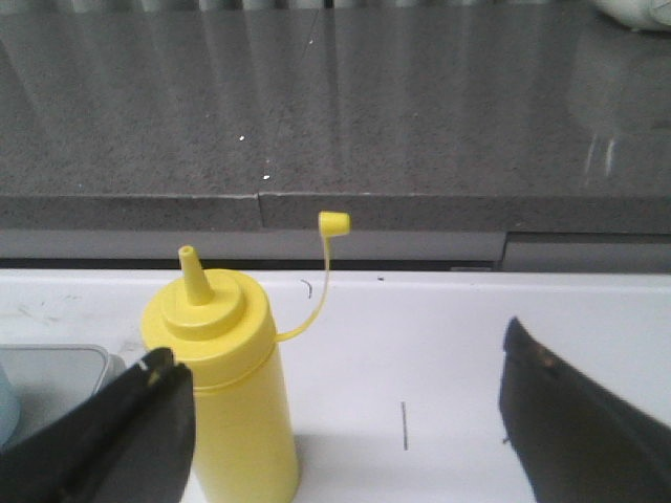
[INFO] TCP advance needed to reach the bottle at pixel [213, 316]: 0.106 m
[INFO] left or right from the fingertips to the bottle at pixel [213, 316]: Left
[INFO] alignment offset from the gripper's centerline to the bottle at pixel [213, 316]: Left: 0.057 m / down: 0.043 m
